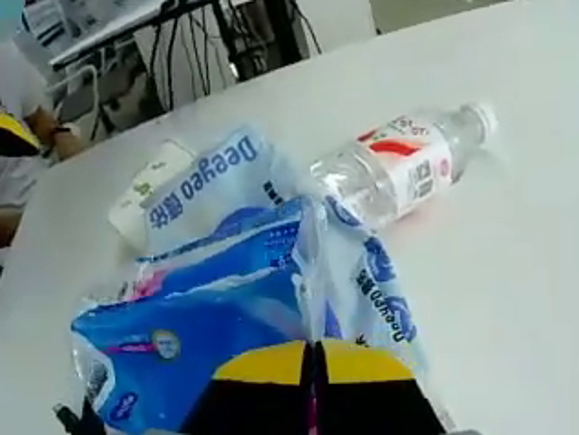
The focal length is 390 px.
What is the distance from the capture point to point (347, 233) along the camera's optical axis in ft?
0.652

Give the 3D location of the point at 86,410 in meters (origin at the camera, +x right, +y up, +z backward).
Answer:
(-0.128, -0.127, -0.199)

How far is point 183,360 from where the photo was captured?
6.08 inches

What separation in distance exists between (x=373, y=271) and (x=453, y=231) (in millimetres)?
89

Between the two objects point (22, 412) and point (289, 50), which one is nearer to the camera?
point (22, 412)

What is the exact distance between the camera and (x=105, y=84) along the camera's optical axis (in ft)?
6.495

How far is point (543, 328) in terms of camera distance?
0.172m

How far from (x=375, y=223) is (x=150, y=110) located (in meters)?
2.102

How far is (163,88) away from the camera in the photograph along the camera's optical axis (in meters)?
1.776

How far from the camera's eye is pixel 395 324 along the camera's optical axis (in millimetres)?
165

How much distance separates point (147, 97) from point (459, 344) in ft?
7.259

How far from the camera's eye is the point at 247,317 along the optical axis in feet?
0.460

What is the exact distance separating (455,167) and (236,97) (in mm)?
326

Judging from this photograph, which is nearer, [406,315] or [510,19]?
[406,315]

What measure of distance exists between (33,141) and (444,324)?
0.978ft

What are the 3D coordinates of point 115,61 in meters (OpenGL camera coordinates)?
(-1.115, 0.955, -2.124)

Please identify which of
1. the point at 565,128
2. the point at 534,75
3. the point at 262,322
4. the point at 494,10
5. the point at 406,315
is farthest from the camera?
the point at 494,10

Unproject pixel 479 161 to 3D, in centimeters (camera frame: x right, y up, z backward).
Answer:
(15.1, 4.1, -27.8)

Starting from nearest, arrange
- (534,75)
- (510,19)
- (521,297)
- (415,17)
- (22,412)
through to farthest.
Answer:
(521,297)
(22,412)
(534,75)
(510,19)
(415,17)

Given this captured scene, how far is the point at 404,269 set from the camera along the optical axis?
0.762 feet

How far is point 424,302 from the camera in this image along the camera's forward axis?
0.693 ft

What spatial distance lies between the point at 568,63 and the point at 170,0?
19.60 inches

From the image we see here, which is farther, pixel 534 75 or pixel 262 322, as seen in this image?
pixel 534 75
